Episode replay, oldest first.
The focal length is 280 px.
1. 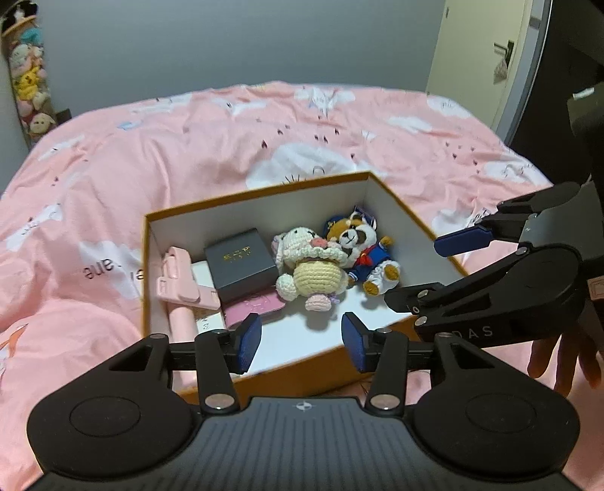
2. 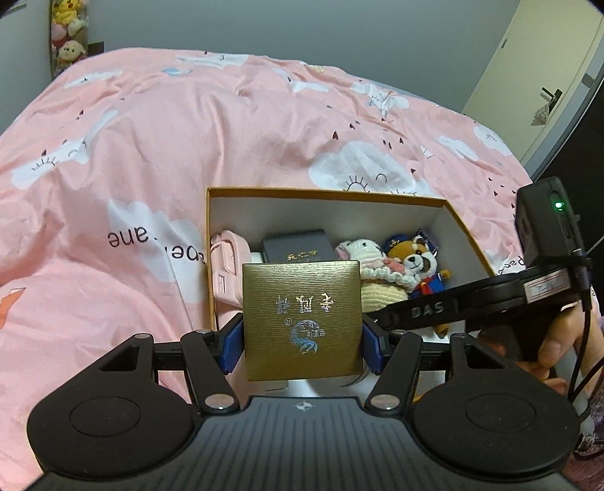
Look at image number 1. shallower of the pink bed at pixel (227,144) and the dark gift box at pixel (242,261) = dark gift box
